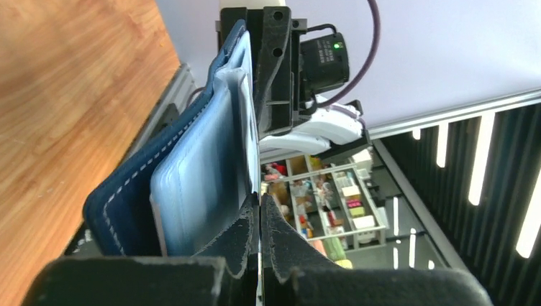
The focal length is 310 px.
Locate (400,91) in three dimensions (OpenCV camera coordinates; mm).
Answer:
(330, -156, 802)

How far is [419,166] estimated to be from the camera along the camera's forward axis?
457.5 cm

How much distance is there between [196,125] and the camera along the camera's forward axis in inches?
4.00

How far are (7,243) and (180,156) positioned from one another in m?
0.207

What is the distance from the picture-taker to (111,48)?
0.409m

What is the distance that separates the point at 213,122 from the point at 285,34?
166 millimetres

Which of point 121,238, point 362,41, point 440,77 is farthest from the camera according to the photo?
point 440,77

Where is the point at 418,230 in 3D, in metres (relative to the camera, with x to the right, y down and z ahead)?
(2.064, 1.084, 4.338)

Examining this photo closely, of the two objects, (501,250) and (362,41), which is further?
(501,250)

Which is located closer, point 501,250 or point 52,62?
point 52,62

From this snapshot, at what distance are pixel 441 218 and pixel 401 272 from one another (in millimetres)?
4914

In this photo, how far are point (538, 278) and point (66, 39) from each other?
3.926m

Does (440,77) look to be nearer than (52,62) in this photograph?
No

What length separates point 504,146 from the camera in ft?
9.880

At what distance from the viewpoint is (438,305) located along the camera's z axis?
31 mm

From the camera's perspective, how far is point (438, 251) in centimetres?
413.9

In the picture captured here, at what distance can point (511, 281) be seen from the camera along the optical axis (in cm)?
329.5

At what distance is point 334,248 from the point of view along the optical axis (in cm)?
429.8

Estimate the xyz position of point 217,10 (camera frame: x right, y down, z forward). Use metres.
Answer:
(-0.116, -0.312, 0.685)

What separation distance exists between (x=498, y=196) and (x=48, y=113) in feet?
12.919

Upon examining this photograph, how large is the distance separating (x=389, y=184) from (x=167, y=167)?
5056 mm

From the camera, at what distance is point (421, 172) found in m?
4.556

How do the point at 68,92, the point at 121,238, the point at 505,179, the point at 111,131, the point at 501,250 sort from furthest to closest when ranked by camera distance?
the point at 501,250 → the point at 505,179 → the point at 111,131 → the point at 68,92 → the point at 121,238
